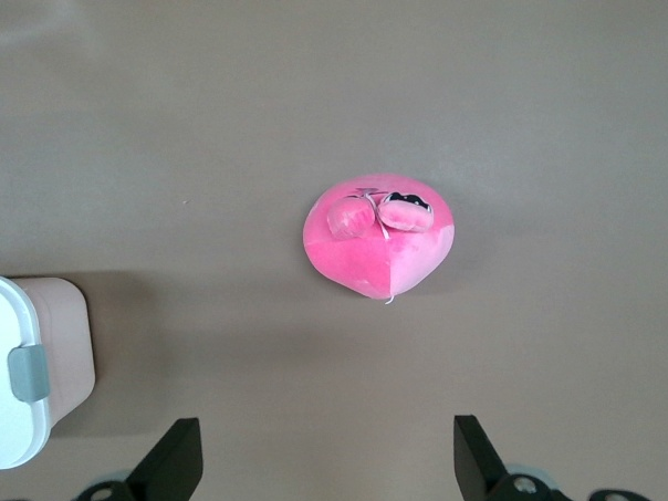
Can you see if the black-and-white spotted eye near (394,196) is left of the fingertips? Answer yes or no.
no
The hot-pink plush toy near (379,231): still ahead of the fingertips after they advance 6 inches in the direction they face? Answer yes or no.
yes
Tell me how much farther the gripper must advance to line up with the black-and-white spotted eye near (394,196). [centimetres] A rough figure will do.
In the pointing direction, the distance still to close between the jaws and the black-and-white spotted eye near (394,196) is 30 centimetres.
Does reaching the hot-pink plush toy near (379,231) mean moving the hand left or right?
In this image, the hot-pink plush toy near (379,231) sits on the gripper's right.
